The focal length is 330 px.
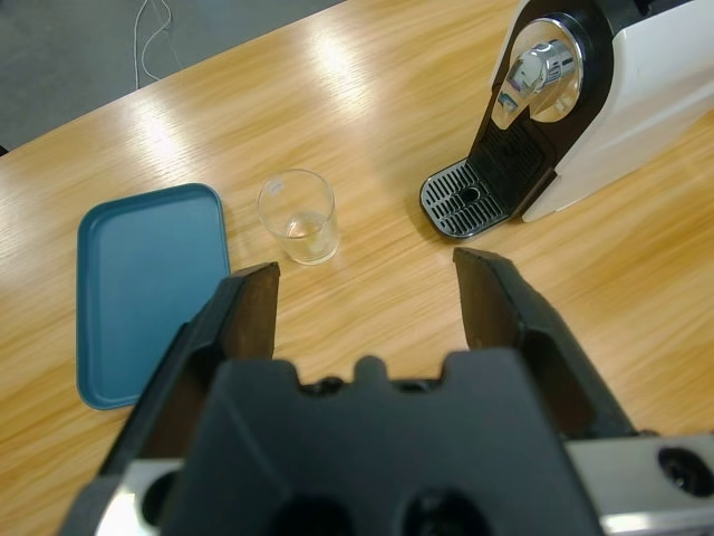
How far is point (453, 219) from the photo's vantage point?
1.181 ft

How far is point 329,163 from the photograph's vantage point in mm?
410

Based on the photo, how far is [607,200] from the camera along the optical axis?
381mm

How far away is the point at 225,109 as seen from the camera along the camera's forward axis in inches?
17.24

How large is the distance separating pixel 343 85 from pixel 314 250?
0.250 meters

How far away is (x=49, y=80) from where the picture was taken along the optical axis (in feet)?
4.860

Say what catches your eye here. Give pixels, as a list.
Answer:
- glass (297, 214)

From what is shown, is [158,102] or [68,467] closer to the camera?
[68,467]

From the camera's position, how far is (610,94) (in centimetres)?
19.1

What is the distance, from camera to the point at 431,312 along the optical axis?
1.175 feet

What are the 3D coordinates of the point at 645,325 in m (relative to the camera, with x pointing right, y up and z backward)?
(0.293, -0.038, -0.343)

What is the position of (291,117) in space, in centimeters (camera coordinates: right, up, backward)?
(-9.5, 22.3, -43.0)

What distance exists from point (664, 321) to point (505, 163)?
0.778ft

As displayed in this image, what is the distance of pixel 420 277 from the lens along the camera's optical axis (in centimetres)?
36.8

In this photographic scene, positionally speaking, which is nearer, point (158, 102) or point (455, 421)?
point (455, 421)

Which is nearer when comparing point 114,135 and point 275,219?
point 275,219

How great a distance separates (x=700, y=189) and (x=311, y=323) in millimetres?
479

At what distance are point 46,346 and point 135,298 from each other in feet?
0.364
